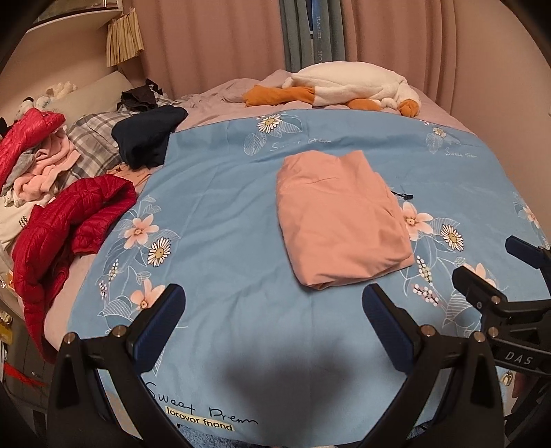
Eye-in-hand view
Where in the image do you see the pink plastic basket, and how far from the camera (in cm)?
I can't tell, because I don't see any pink plastic basket.
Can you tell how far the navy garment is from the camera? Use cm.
47.4 cm
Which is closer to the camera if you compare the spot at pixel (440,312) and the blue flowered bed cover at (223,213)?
the spot at pixel (440,312)
